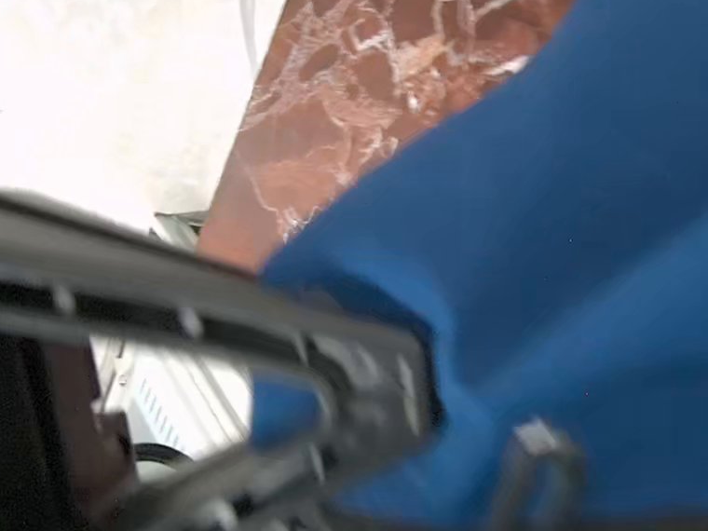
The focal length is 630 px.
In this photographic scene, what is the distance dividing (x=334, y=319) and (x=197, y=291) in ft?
0.06

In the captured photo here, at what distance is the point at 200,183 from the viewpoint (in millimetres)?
558

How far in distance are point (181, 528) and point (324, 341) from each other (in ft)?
0.11

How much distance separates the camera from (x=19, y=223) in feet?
0.30

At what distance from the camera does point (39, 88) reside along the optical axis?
457mm

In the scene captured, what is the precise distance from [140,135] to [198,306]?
460 mm

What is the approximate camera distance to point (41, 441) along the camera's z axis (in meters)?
0.10

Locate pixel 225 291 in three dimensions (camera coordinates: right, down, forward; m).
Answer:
(-0.017, 0.004, 0.086)

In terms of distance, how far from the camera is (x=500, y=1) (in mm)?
310

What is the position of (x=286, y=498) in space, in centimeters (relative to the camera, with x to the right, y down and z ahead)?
(-0.9, 3.1, 8.8)

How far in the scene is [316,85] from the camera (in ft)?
1.35

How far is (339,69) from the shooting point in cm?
39.5

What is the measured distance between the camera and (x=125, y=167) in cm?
51.7

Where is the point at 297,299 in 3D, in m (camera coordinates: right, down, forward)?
(-0.007, 0.005, 0.088)

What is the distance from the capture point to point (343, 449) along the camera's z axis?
0.285ft

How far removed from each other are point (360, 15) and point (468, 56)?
91 mm
